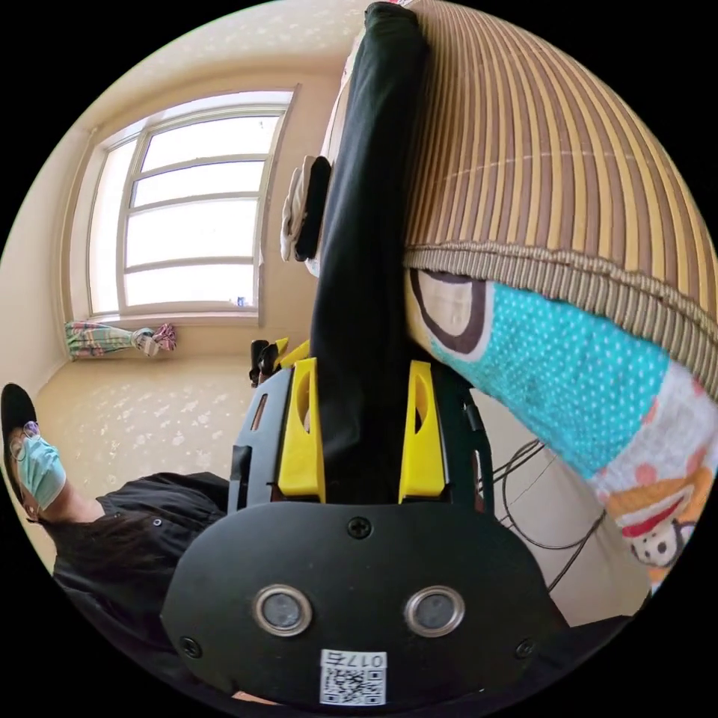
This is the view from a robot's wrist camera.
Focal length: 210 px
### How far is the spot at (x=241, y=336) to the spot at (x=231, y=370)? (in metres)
0.293 metres

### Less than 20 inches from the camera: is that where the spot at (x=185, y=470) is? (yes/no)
No

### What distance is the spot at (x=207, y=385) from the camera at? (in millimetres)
1142 millimetres

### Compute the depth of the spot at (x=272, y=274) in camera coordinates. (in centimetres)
131.5 centimetres

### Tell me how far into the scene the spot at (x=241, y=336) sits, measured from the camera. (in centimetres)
145.4 centimetres

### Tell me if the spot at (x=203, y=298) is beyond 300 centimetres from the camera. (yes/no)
No

